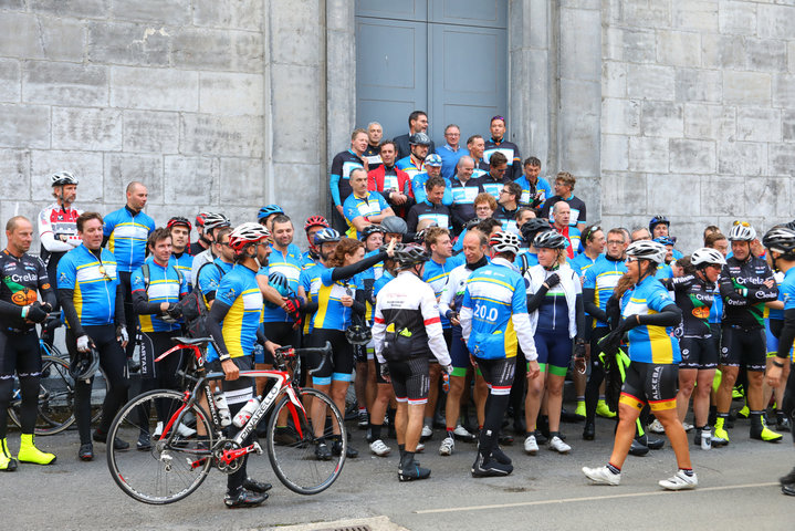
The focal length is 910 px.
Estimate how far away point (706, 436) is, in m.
9.570
